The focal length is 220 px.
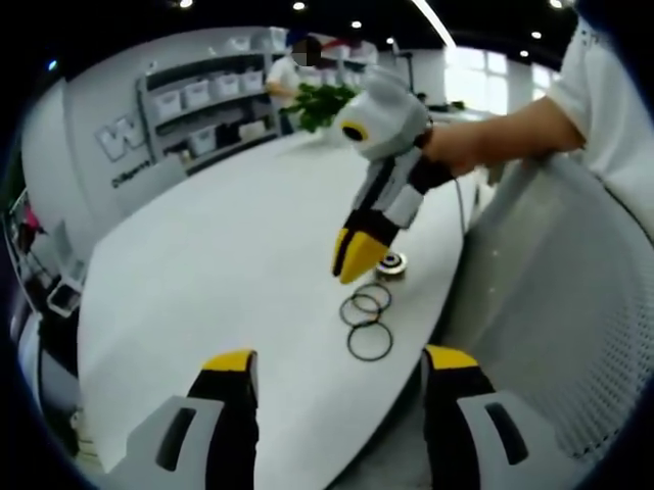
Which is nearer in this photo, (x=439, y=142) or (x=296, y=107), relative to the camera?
(x=439, y=142)

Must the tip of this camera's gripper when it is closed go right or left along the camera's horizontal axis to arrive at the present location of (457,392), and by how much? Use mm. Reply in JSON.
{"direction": "right", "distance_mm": 44}

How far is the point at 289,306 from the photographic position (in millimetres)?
243

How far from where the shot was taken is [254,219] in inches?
16.38

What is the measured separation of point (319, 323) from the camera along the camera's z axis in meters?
0.22

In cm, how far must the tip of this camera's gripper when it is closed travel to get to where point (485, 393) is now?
8.2

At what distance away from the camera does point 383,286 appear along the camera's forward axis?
0.25 meters

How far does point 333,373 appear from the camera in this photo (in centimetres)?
17.8

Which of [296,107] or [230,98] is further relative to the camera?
[230,98]

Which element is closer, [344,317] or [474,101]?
[344,317]

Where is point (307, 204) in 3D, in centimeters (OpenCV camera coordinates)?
(-5.6, -9.5, 43.7)

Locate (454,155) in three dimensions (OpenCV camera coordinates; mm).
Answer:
(119, -94, 177)

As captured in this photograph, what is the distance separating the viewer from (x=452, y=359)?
0.281 feet

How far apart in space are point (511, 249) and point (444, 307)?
0.376 feet

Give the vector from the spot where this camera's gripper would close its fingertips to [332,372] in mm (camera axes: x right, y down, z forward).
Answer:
(-5, 53, 63)

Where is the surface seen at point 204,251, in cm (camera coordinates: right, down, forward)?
(-24.0, 0.1, 35.3)

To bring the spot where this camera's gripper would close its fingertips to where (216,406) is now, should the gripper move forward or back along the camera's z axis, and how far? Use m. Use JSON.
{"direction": "back", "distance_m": 0.063}

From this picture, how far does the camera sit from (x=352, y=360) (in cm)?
18.5

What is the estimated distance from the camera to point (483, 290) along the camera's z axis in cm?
21.4

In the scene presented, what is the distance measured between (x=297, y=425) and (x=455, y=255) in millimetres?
282

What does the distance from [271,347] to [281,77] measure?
1738mm

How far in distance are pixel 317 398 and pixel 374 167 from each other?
0.23 m

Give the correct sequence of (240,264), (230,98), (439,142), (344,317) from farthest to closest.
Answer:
(230,98) > (240,264) > (344,317) > (439,142)

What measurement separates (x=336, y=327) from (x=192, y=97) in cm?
235.1

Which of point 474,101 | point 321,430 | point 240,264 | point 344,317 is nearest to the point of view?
point 321,430

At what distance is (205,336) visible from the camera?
21.4 cm

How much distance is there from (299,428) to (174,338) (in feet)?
0.65
